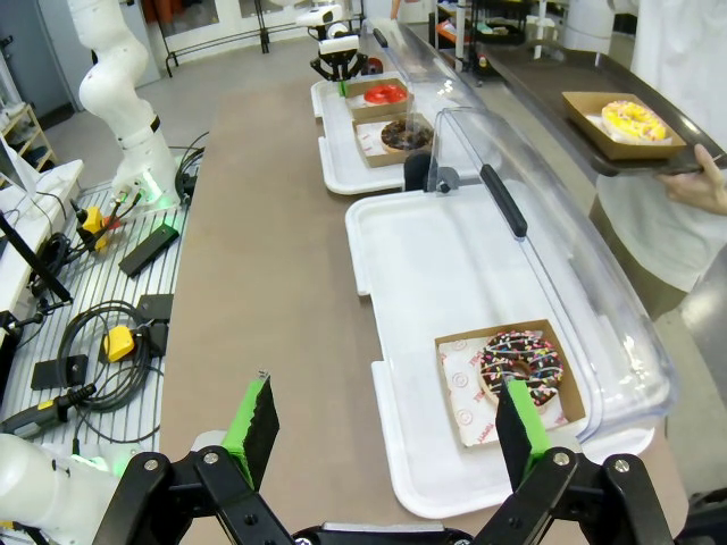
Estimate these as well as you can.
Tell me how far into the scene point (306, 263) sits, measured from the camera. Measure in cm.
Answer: 58.9
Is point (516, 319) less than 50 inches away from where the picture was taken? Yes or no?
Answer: yes
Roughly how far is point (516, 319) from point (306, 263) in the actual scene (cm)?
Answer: 29.8
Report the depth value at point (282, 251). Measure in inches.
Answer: 23.9
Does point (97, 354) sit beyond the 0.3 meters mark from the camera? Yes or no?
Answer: yes
